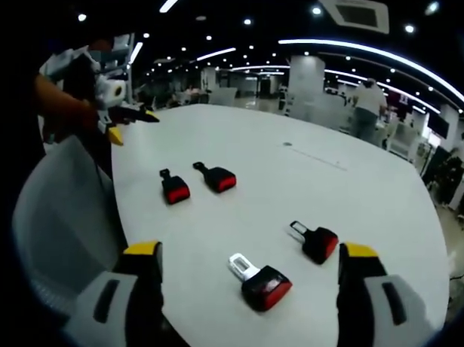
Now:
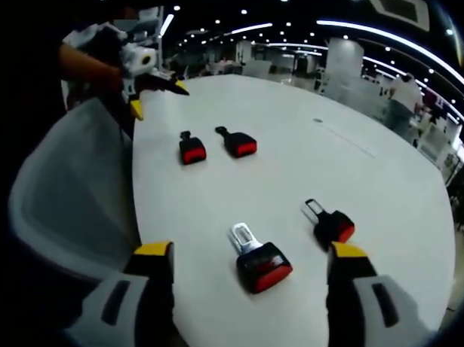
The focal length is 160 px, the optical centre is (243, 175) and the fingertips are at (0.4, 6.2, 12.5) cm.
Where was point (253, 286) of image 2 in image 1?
[260, 305]
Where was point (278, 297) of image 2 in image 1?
[285, 311]
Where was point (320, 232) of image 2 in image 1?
[308, 249]
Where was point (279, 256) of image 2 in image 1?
[278, 275]
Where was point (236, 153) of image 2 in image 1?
[217, 188]
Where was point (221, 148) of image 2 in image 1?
[202, 184]
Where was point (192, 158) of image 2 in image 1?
[176, 197]
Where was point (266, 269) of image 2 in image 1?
[269, 288]
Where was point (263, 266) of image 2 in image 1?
[266, 287]
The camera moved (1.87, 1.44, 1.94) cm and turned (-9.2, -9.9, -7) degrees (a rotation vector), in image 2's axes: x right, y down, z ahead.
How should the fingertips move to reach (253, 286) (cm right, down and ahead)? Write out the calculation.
In image 1: (260, 305)
Lens distortion: noticeable, but triangulation still works here
Corrected for the turn = (260, 305) rotated by (9.2, 9.9, 7) degrees = (272, 272)
Disparity in x = 272 − 253 = 19 px
Pixels from centre = 272 − 243 = 29 px
Depth = (focal length × move right − pixels from centre × move ahead) ÷ disparity = (160 × 1.87 − 29 × 1.94) ÷ 19 = (299.2 − 56.26) ÷ 19 = 242.94 ÷ 19 = 12.8 cm
Right of the camera ≈ 0.9 cm
Down from the camera ≈ 10.9 cm
Offset = (right, down, depth) − fingertips = (0.9, 10.9, 12.8) − (0.4, 6.2, 12.5) = (0.5, 4.7, 0.3) cm
Between the fingers? no
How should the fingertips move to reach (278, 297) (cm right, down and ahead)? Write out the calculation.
In image 1: (285, 311)
Lens distortion: too large to triangulate
Depth by eye ≈ 13.3 cm
Right of the camera ≈ 3.8 cm
Down from the camera ≈ 13.4 cm
Offset = (right, down, depth) − fingertips = (3.8, 13.4, 13.3) − (0.4, 6.2, 12.5) = (3.4, 7.2, 0.8) cm
Between the fingers? no
